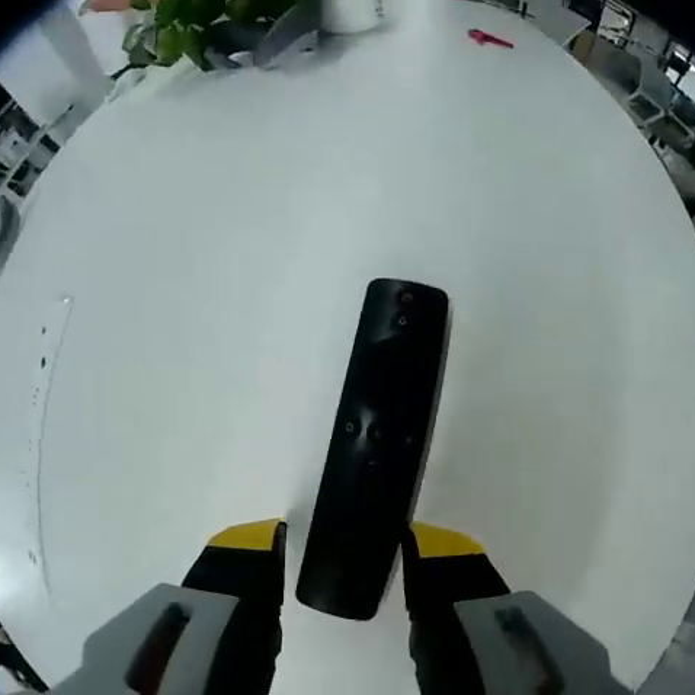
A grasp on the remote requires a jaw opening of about 3.6 cm.
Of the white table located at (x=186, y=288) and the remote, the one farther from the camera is the white table.
